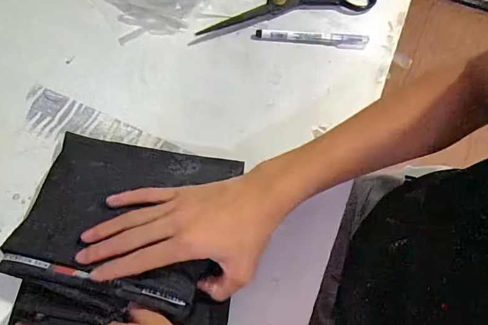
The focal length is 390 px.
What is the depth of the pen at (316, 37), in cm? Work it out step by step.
Opposite edges: (251, 35), (368, 42)
Real size parallel to the image plane ≈ 14.7 cm
Size in the image = √((368 - 251)² + (42 - 35)²) = 117 px
Depth = focal length × real size / size in the image = 390 × 14.7 / 117 = 49.0 cm
